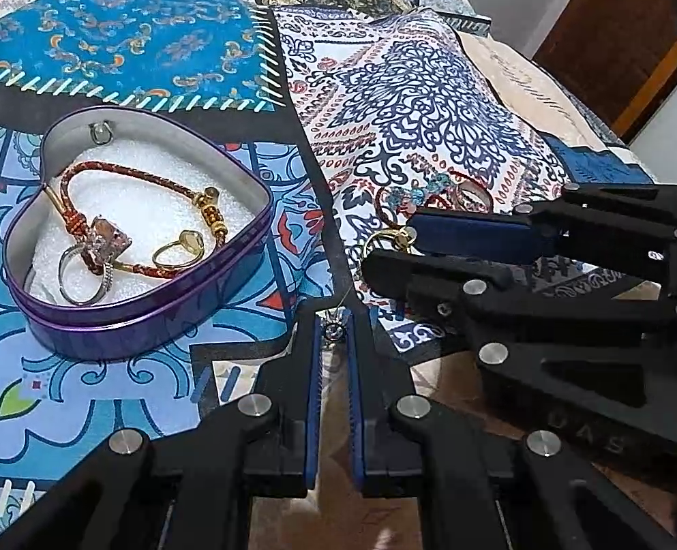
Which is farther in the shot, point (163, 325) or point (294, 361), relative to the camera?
point (163, 325)

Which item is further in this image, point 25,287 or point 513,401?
point 25,287

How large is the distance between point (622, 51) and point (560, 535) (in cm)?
210.0

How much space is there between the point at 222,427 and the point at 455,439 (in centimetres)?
4.4

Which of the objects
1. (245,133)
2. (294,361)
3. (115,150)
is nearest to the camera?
(294,361)

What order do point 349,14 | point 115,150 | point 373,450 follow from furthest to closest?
point 349,14, point 115,150, point 373,450

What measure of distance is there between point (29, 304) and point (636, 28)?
2.146m

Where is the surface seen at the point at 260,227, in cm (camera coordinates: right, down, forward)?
(-2.8, -1.7, 14.7)

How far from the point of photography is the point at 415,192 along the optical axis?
0.179m

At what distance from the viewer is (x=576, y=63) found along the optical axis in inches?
65.39

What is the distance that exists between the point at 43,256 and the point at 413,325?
0.410 ft

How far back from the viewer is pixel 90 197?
135 mm

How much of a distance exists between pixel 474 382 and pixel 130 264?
0.115 m

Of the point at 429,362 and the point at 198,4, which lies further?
the point at 198,4

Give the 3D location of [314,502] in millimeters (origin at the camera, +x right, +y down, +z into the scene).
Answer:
(-7, 65, 106)

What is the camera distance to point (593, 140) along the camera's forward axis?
336 mm

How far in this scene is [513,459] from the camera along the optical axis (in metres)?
0.071

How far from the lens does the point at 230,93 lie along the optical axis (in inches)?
9.11

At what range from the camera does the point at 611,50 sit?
1.441 meters

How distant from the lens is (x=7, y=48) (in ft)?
0.534

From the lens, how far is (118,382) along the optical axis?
124 millimetres

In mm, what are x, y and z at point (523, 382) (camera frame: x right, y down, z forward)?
(40, 24, 84)

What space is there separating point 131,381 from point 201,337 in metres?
0.031
